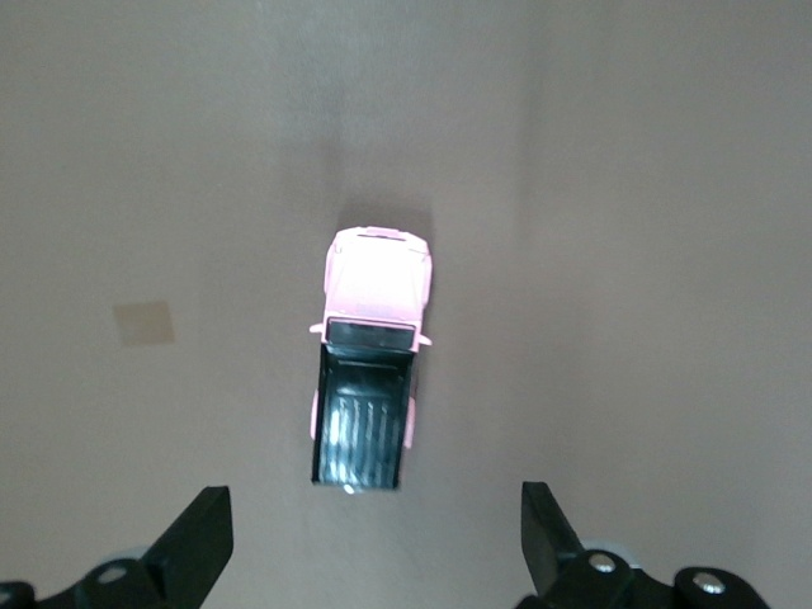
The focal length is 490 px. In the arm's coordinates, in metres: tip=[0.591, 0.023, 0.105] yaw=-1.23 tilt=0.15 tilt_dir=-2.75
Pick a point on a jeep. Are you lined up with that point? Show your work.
Jeep: at (369, 369)
Where the gripper would land: (386, 409)
Offset right in the picture ≈ -0.007 m
Offset up in the picture ≈ 0.019 m
Picture right, in the arm's axes = (cos(yaw), sin(yaw)) = (cos(-1.23), sin(-1.23)) = (0.334, -0.942)
Picture up, in the arm's axes = (-sin(yaw), cos(yaw)) = (0.942, 0.334)
Move = offset right × picture right + offset up × picture up = -0.007 × (0.334, -0.942) + 0.019 × (0.942, 0.334) = (0.016, 0.013) m
New position = tip + move = (0.591, 0.023) + (0.016, 0.013) = (0.607, 0.036) m
Length of the move = √(0.016² + 0.013²) = 0.021 m
Lined up (within 0.02 m)? 0.021 ≥ 0.02, so no
